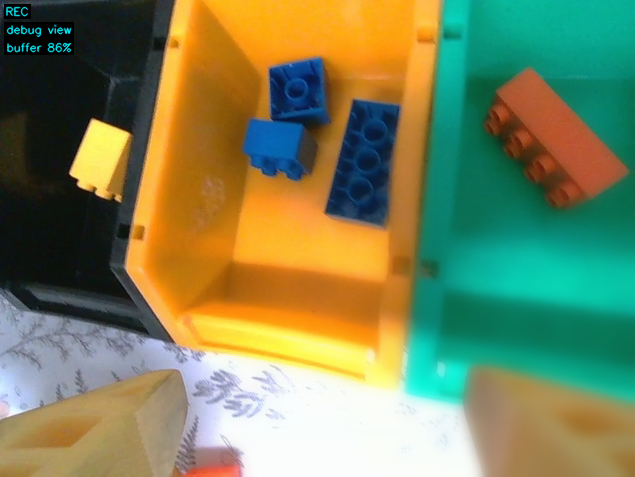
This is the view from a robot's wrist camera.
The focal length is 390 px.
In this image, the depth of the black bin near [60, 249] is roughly 10.1 in.
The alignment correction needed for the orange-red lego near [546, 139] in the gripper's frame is 4.0 in to the right and 1.5 in up.
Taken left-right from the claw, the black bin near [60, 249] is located 6.9 in to the left.
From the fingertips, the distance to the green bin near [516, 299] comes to 5.6 in.
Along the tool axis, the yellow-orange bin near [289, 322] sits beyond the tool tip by 3.4 in.
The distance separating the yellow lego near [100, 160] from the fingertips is 8.4 in.
